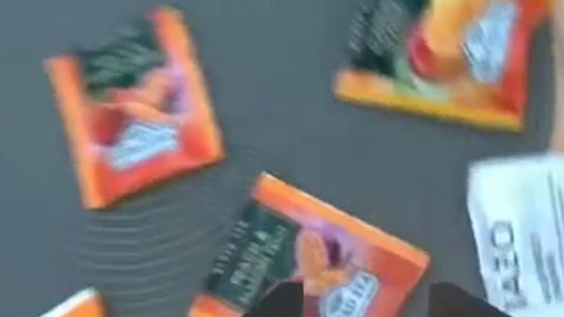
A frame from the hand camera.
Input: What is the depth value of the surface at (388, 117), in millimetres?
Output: Roughly 252 millimetres
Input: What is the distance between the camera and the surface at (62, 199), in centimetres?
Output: Roughly 28 centimetres
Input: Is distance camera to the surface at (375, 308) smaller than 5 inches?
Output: No
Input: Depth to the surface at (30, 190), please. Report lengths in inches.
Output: Roughly 11 inches
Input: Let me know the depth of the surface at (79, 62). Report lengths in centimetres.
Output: Roughly 30 centimetres
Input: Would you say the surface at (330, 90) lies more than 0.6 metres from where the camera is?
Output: No
